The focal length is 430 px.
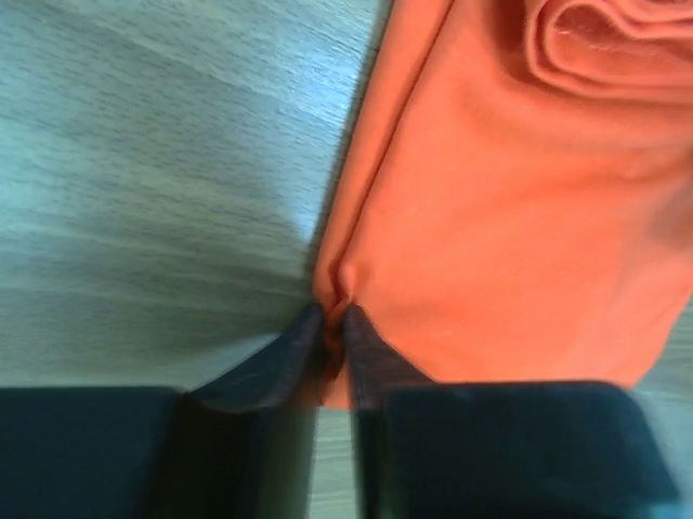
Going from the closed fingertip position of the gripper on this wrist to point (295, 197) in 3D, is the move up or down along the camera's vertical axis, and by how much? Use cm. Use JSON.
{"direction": "up", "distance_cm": 3.7}

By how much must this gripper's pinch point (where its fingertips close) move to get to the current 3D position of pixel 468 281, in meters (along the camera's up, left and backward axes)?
(0.010, -0.053, -0.018)

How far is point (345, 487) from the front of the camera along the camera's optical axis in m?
0.205

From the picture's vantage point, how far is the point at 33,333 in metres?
0.114

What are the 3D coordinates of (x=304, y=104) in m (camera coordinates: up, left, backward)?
(0.045, 0.012, -0.117)

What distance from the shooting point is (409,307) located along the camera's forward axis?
161mm

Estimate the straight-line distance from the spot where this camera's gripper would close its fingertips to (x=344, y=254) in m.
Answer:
0.022

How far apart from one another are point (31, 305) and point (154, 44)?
7.4cm

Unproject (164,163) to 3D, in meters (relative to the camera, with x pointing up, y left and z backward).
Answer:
(0.026, 0.048, -0.109)

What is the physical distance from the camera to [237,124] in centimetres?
11.2

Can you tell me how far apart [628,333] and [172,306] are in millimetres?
246

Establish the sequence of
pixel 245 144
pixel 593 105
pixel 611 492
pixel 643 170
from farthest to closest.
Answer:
1. pixel 643 170
2. pixel 593 105
3. pixel 245 144
4. pixel 611 492

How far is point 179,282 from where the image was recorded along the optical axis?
0.125 meters

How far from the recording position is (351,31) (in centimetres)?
11.4

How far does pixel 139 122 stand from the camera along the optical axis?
103 millimetres

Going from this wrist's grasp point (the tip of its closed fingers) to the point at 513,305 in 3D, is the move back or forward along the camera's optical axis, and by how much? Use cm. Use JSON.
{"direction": "forward", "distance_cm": 3.6}

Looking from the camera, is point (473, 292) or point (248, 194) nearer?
point (248, 194)

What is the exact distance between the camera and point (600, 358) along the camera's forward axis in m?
0.244

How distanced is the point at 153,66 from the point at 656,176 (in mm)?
198

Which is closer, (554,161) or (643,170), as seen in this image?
(554,161)

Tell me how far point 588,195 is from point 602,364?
12.8 cm

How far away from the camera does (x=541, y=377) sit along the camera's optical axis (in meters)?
0.222

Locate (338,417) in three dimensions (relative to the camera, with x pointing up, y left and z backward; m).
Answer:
(-0.065, 0.005, -0.181)

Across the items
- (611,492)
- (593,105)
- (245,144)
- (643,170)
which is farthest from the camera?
(643,170)

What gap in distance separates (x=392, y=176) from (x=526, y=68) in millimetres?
53

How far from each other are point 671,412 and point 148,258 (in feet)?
1.367

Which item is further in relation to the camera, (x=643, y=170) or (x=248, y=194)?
(x=643, y=170)
